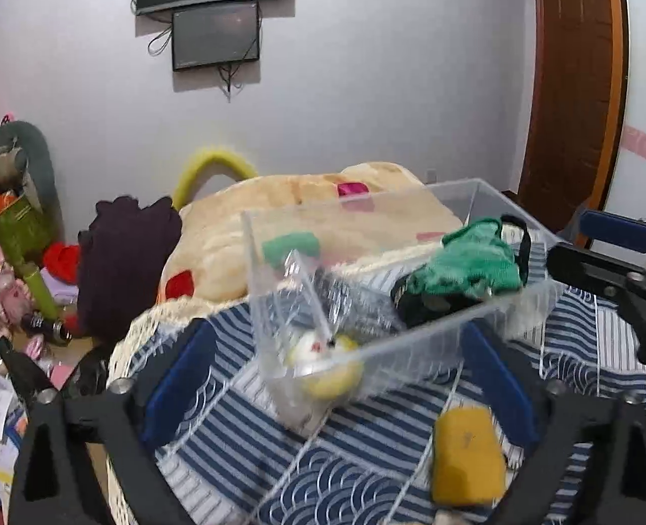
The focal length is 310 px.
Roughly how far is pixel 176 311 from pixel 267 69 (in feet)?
4.280

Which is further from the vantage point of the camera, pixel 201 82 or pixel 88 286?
pixel 201 82

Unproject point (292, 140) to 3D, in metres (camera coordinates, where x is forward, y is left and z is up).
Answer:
(1.429, 0.154, 0.595)

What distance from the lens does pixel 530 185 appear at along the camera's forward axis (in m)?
1.864

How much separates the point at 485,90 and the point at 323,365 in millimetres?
2084

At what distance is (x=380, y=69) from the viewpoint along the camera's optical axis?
1.335 meters

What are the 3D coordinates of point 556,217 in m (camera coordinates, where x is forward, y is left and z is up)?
(1.681, -1.620, 0.276)

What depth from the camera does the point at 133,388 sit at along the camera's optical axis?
0.069 meters

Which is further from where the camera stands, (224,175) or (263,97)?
(224,175)

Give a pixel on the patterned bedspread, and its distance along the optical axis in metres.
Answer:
(318, 474), 0.165 metres

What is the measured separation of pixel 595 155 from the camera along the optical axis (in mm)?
1227

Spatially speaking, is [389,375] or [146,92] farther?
[146,92]

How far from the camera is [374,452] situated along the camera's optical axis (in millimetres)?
174

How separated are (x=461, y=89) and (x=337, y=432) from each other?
1935 mm

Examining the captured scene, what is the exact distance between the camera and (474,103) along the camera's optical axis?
5.219 ft

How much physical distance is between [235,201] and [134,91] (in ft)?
3.153

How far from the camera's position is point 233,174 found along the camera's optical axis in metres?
1.420

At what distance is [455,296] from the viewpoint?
194 millimetres
